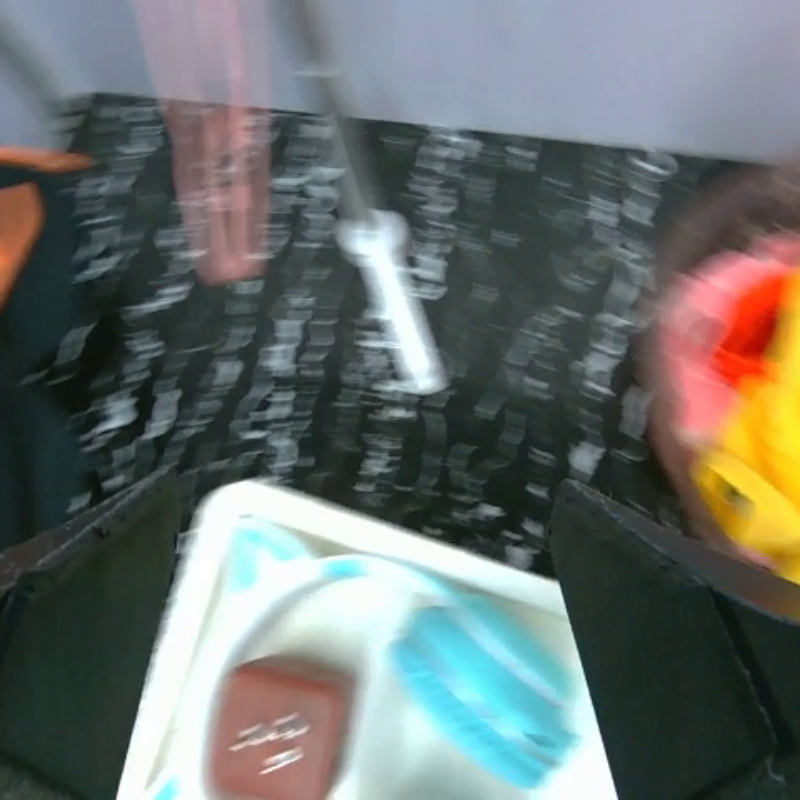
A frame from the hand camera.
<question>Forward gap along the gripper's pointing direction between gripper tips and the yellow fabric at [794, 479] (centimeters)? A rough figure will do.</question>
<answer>18</answer>
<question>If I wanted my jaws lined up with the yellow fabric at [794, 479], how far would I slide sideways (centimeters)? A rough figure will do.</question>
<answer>right by 31</answer>
